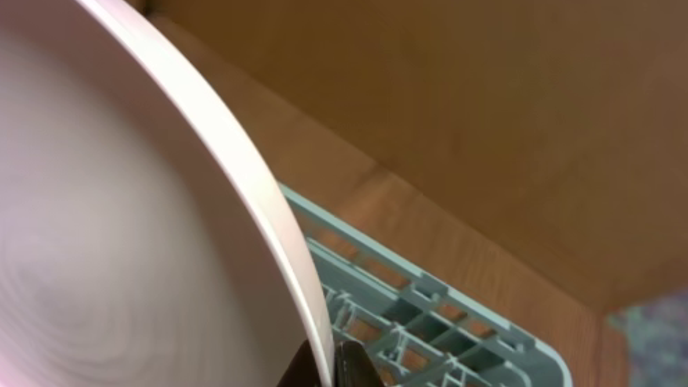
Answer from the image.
Depth estimate for the spot at <525, 56>, please. Report lengths in m. No need to be exact.
0.45
How far into the scene is the spot at <455, 319>, counting from the camera? Report lengths in m. No need to be exact.
0.42
Give the 3D distance separating the spot at <497, 140> and the spot at <624, 135>. Report lengths in m. No need to be exact.
0.12
